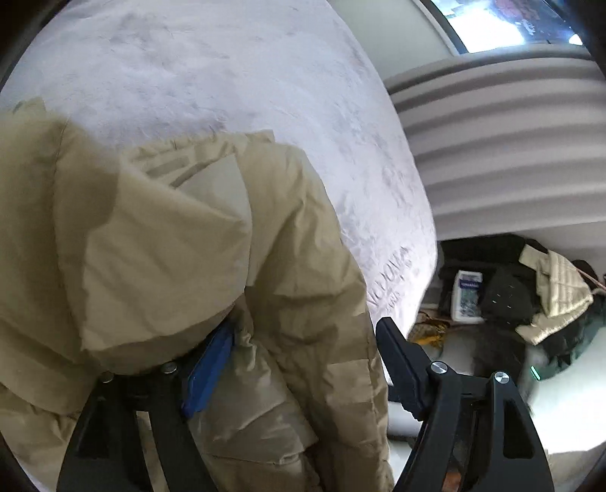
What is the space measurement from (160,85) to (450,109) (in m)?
1.005

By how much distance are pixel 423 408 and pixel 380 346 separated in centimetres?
4.8

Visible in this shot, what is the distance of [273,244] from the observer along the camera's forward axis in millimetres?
124

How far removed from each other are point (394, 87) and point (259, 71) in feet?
2.899

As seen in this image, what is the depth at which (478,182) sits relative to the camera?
72.0cm

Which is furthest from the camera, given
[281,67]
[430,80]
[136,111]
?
[430,80]

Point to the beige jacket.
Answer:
(182,265)

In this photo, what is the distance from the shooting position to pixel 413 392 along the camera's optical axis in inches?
2.63

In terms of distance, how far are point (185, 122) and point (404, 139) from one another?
1.961 ft

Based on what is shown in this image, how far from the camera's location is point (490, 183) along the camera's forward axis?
0.683m

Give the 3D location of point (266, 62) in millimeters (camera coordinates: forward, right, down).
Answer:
(250, -55, -289)

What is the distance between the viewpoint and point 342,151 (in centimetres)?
34.0

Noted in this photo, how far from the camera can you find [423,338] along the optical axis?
2.832 ft

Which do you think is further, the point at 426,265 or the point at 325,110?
the point at 426,265

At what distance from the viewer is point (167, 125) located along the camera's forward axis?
0.151 m

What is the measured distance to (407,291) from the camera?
0.414 meters

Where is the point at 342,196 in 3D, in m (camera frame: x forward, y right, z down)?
(0.320, 0.054, -0.089)

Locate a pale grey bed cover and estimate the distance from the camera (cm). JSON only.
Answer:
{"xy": [227, 75], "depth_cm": 21.0}

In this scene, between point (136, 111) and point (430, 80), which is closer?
point (136, 111)
